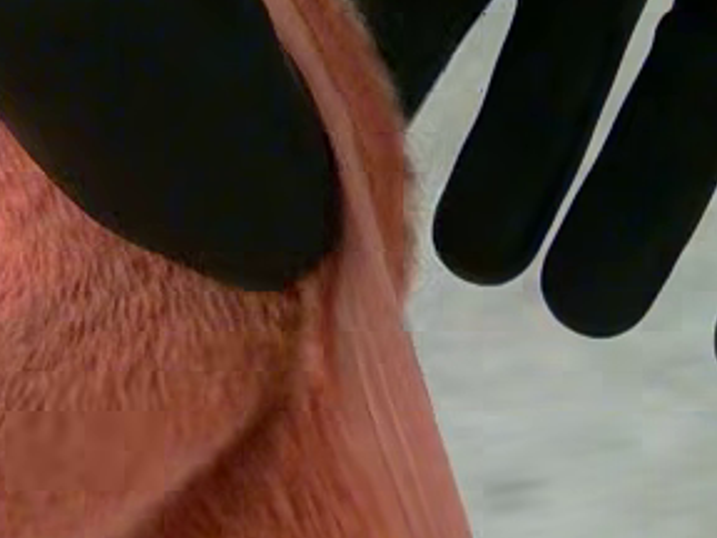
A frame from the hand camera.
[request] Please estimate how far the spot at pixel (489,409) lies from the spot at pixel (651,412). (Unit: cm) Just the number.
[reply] 10.0
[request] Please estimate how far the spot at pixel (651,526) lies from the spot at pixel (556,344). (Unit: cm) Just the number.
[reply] 11.9
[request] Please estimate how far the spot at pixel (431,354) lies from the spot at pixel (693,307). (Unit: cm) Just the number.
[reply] 16.5
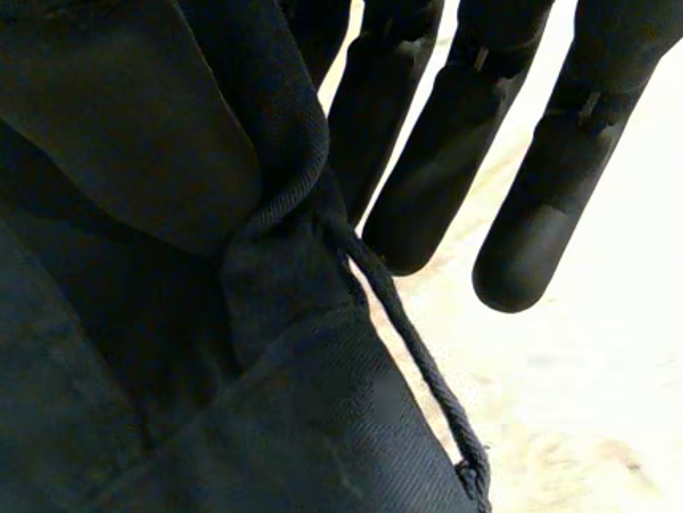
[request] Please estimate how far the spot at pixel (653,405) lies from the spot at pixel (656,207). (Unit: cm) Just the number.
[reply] 20.7
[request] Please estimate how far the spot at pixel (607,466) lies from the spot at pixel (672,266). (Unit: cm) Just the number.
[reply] 21.3
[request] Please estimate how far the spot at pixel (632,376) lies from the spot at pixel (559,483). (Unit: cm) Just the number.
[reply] 12.7
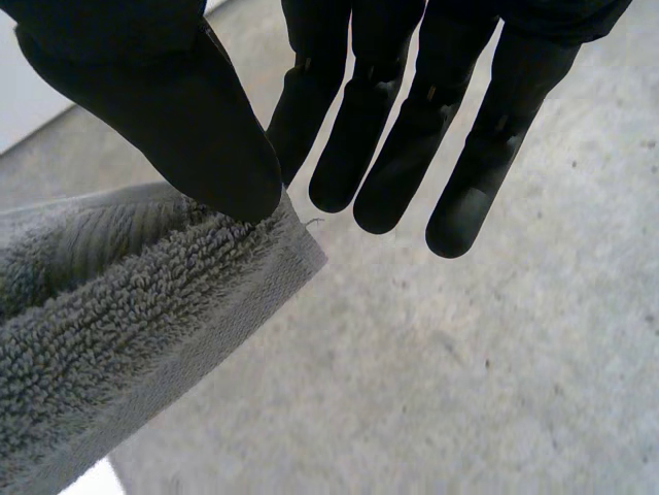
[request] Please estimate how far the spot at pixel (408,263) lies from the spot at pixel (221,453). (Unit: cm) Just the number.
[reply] 44.2
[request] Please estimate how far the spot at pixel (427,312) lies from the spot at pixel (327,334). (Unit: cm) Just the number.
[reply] 17.2
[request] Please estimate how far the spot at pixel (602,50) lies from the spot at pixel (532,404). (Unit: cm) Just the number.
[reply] 68.5
